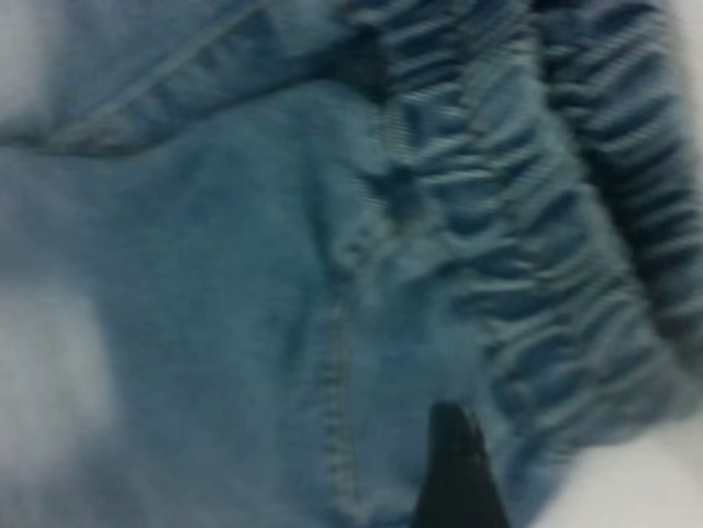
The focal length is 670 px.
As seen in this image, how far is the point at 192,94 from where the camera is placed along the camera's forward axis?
0.866ft

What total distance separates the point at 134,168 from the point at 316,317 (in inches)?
4.74

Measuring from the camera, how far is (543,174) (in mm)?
172

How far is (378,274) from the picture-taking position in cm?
21.5

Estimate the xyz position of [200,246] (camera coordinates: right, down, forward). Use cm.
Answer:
(-6.0, -0.9, 27.7)

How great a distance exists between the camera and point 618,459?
0.17m

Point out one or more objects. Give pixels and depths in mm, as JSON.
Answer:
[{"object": "ruffled waistband", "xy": [526, 220], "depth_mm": 177}]

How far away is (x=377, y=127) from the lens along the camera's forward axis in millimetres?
205

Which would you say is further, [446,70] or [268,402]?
[268,402]

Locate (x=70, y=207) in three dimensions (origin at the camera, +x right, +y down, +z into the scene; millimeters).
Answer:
(-138, -31, 339)

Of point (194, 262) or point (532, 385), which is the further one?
point (194, 262)

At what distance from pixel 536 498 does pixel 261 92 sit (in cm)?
16.0

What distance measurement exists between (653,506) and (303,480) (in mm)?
127

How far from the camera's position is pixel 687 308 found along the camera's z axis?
156 mm

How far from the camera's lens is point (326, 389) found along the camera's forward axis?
9.37 inches

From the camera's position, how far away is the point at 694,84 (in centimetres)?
14.9

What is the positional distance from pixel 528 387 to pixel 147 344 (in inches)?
7.51
